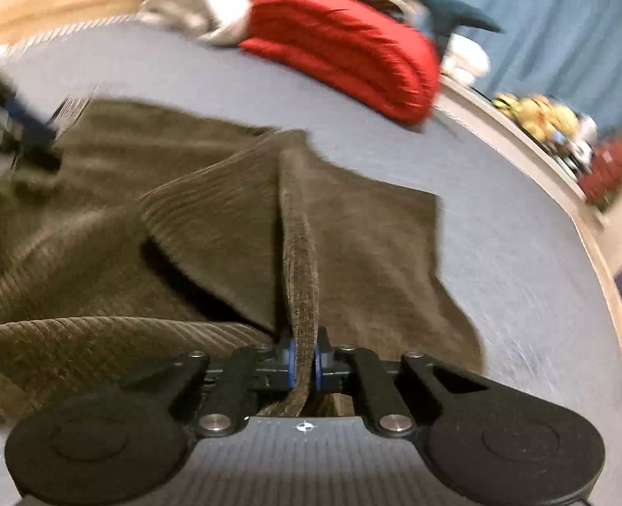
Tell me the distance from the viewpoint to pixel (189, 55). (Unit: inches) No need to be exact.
about 22 in
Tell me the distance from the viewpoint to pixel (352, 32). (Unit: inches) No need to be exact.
about 24 in
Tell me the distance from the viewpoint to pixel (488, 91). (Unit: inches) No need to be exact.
about 55 in
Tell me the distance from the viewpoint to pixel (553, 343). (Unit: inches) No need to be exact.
about 13 in
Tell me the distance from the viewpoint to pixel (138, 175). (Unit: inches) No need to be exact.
about 11 in
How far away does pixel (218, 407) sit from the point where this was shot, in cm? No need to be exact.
about 6 cm
